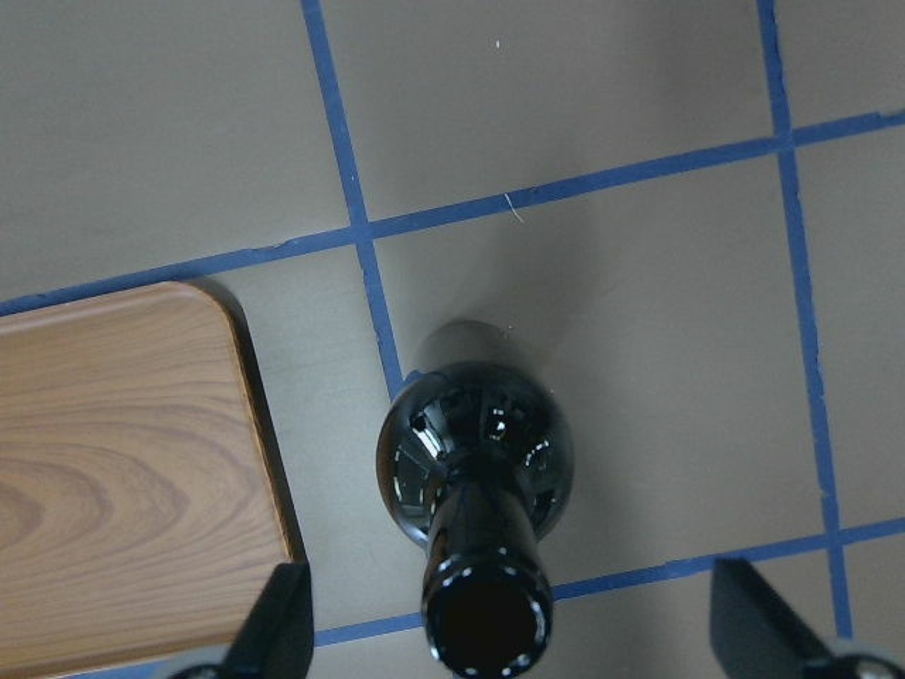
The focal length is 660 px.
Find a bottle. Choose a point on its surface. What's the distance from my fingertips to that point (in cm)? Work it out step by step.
Where the fingertips would meet: pixel (507, 577), depth: about 16.0 cm
Bottle: pixel (473, 446), depth: about 21.1 cm
Forward = object depth - fingertip depth = 21.1 - 16.0 = 5.1 cm
Right of the fingertips: about -0.7 cm
Down from the fingertips: about -2.4 cm
Total distance = sqrt(forward^2 + right^2 + down^2) = sqrt(5.1^2 + (-0.7)^2 + (-2.4)^2) = 5.7 cm
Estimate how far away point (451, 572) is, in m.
0.139
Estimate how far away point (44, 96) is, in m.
0.367
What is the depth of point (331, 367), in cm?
38.9
